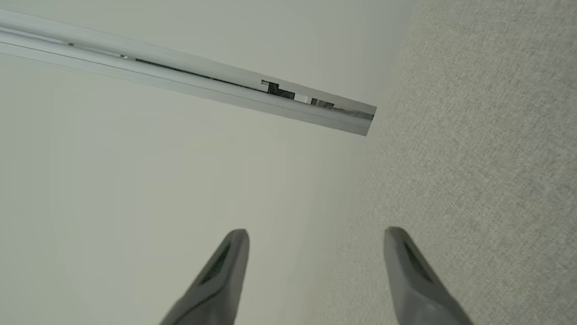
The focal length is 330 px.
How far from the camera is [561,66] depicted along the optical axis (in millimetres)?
155

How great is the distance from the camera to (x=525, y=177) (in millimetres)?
155

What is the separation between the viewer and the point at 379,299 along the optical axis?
0.260m

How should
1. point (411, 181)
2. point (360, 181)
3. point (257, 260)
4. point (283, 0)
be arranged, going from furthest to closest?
point (257, 260)
point (283, 0)
point (360, 181)
point (411, 181)

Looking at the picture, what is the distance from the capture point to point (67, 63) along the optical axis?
66.5 centimetres

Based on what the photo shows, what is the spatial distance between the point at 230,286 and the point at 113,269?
2.985 ft

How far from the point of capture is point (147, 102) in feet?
2.307

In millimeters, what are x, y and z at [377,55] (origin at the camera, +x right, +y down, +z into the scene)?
(178, -211, 684)

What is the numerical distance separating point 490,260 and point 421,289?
116mm

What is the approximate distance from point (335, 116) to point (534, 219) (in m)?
0.598

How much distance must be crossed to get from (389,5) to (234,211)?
0.538m

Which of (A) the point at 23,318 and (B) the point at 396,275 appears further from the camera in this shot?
(A) the point at 23,318

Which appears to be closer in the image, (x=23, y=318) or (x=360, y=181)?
(x=360, y=181)

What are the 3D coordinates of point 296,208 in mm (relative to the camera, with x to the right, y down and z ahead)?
(19, 112, 801)

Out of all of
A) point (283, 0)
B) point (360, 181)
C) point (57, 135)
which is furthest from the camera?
point (57, 135)

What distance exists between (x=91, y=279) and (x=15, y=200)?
10.07 inches

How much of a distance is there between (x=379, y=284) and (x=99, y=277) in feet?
2.742

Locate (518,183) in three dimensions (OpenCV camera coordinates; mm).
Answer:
(115, 10, 159)

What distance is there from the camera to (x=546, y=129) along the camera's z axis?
0.500 ft

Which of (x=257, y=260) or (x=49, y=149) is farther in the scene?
(x=257, y=260)

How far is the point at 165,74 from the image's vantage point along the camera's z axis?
0.685m

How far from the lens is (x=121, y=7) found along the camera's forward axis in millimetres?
644

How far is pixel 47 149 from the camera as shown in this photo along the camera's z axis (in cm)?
72.6
